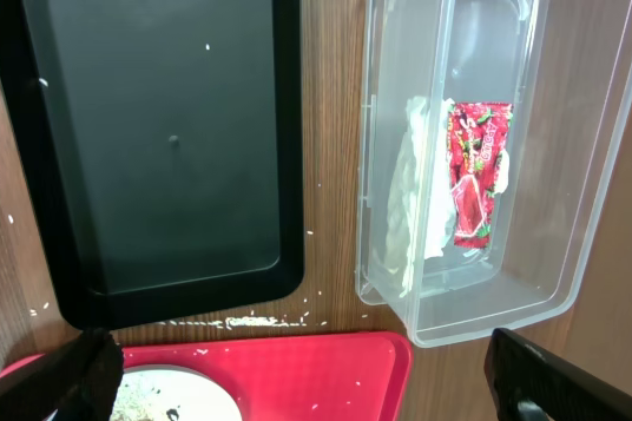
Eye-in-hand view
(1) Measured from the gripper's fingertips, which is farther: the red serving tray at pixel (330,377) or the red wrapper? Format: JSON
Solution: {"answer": "red serving tray"}
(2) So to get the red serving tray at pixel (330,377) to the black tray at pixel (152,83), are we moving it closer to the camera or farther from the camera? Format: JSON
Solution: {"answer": "closer"}
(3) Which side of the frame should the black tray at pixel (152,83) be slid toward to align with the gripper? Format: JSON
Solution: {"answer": "right"}
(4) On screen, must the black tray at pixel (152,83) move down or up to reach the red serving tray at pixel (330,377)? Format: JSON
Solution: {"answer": "down"}
